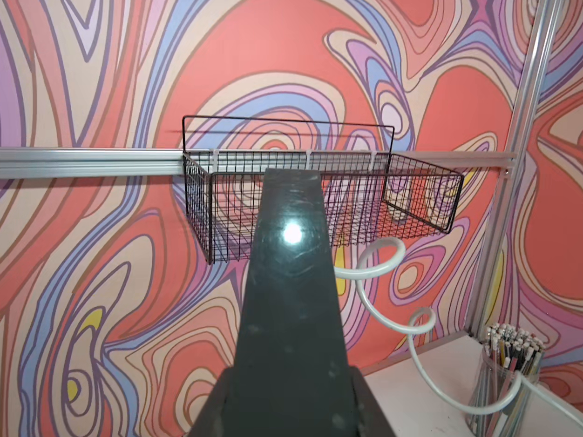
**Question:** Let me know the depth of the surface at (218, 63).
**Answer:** Approximately 44.9 centimeters.

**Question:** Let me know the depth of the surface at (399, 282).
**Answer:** Approximately 74.9 centimeters.

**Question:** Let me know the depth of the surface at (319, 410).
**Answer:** Approximately 7.3 centimeters.

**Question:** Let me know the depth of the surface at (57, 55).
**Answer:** Approximately 35.6 centimeters.

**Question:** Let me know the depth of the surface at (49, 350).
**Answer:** Approximately 42.8 centimeters.

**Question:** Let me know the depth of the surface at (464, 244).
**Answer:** Approximately 81.1 centimeters.

